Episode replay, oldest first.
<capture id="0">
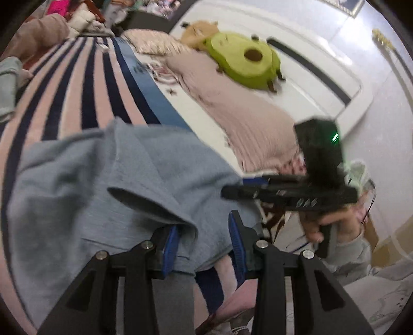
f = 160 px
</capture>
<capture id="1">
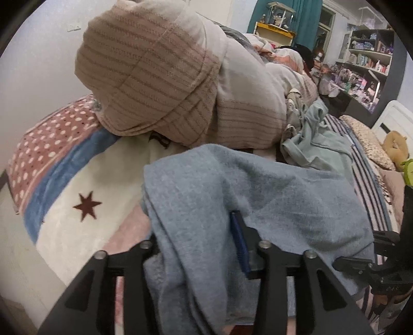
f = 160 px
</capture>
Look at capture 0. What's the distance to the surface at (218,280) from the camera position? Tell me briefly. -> Somewhere near 16.7 centimetres.
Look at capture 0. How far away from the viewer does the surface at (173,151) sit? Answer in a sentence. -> The surface at (173,151) sits about 20.6 centimetres away.
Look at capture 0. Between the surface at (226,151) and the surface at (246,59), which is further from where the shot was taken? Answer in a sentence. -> That's the surface at (246,59).
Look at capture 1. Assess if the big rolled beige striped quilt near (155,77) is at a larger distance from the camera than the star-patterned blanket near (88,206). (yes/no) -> no
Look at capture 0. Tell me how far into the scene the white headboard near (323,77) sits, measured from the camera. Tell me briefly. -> Maybe 47.5 centimetres.
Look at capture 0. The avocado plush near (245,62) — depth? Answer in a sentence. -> I'd estimate 53.6 centimetres.
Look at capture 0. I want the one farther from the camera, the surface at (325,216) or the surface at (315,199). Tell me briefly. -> The surface at (325,216), by depth.
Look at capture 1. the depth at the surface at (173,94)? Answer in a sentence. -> It's roughly 17.5 centimetres from the lens.
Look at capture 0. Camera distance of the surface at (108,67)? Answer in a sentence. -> Its depth is about 38.2 centimetres.
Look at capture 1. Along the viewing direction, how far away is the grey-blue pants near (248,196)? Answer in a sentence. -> The camera is 13.4 centimetres from the grey-blue pants near (248,196).
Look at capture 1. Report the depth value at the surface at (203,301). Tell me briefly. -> Approximately 6.6 centimetres.
